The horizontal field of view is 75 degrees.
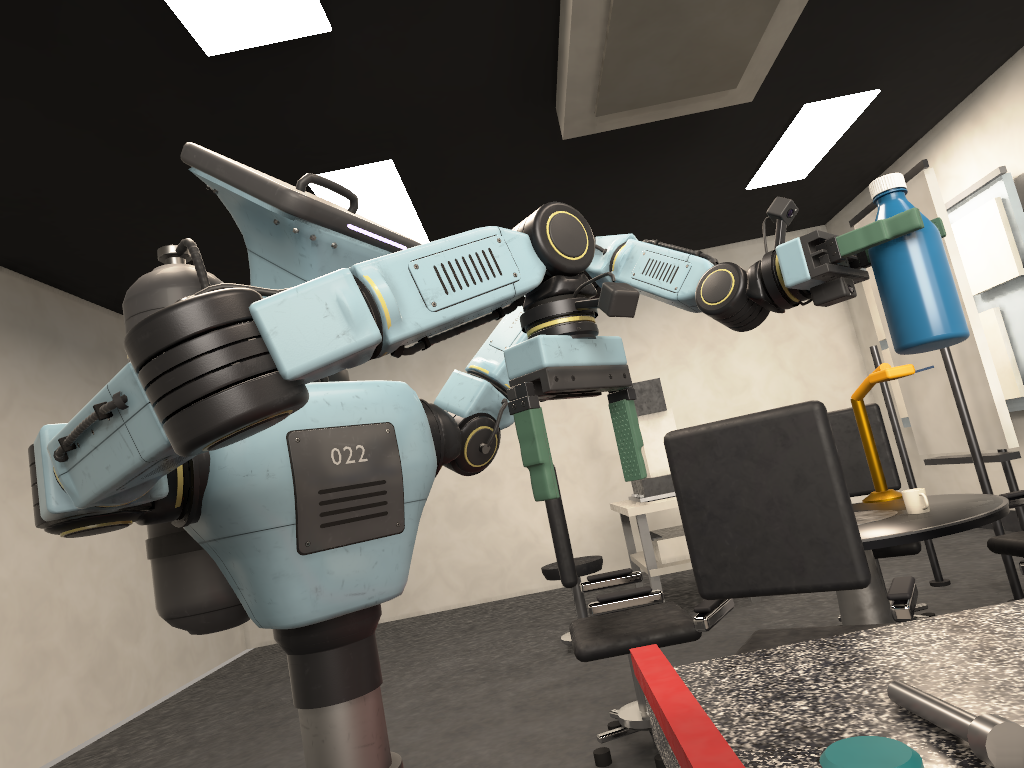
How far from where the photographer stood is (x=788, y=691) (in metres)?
1.00

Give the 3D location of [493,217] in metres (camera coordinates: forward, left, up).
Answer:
(5.768, 0.159, 1.428)

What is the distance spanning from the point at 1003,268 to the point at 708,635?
3.47 meters

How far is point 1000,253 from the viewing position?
4958 mm

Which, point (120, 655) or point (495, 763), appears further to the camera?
point (120, 655)

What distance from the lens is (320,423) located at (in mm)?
768

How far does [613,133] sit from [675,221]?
2235mm

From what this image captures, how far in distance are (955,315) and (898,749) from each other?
0.38 metres

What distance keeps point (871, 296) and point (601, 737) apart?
5699mm

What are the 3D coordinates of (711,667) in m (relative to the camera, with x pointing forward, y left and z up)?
(1.183, -0.351, -0.498)

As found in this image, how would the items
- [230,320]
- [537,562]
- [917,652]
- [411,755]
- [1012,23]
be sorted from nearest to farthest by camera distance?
[230,320], [917,652], [411,755], [1012,23], [537,562]

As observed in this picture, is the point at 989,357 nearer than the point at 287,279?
No

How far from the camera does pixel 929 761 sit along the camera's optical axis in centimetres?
72.8

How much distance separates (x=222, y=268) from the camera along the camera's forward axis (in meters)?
5.71

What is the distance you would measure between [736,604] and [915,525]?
111.82 inches

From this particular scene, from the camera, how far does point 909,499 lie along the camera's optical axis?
270.6 centimetres

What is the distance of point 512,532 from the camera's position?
7496 millimetres

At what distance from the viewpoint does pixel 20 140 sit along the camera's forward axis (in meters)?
3.55

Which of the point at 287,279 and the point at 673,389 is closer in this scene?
the point at 287,279

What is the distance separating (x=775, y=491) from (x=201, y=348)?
1783 mm

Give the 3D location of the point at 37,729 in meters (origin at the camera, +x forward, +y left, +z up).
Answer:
(4.402, 3.105, -2.261)

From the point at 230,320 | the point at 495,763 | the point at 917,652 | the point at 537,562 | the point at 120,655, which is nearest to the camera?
the point at 230,320

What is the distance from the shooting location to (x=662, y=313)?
25.542 ft
